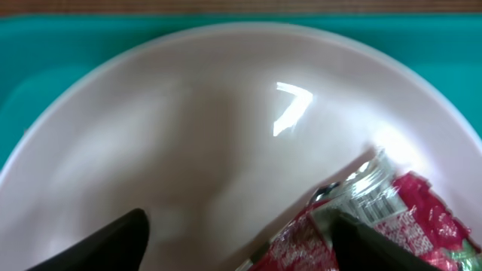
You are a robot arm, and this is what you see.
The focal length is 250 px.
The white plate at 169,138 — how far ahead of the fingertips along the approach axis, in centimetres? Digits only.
1.7
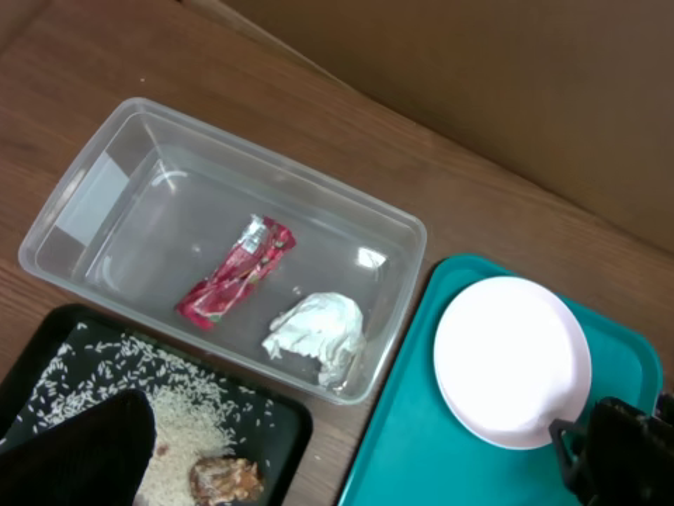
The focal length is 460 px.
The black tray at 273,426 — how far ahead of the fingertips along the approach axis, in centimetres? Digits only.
26.6
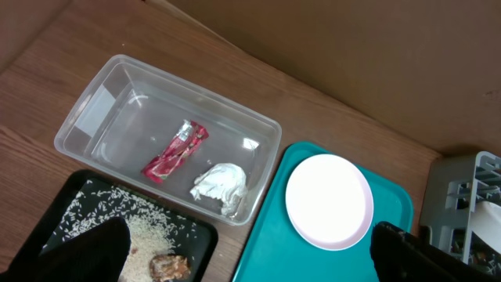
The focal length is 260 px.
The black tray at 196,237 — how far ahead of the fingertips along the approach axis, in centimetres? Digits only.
26.6
